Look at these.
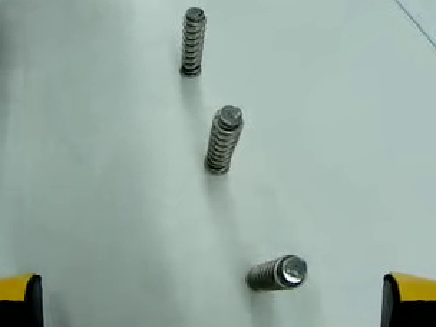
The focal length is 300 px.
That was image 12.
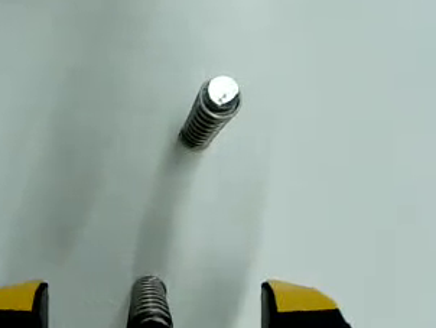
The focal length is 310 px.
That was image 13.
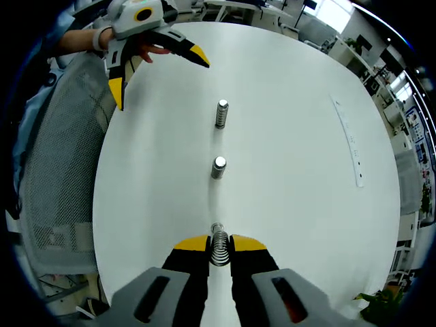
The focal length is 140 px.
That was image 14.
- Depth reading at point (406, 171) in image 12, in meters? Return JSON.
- {"value_m": 0.220}
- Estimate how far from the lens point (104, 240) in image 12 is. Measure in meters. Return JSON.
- {"value_m": 0.171}
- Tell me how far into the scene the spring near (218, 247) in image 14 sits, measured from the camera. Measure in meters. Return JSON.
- {"value_m": 0.105}
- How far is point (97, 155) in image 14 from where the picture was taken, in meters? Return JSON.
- {"value_m": 0.232}
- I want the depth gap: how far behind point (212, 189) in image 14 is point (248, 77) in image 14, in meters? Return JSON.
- {"value_m": 0.074}
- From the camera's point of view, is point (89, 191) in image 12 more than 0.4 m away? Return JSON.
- {"value": false}
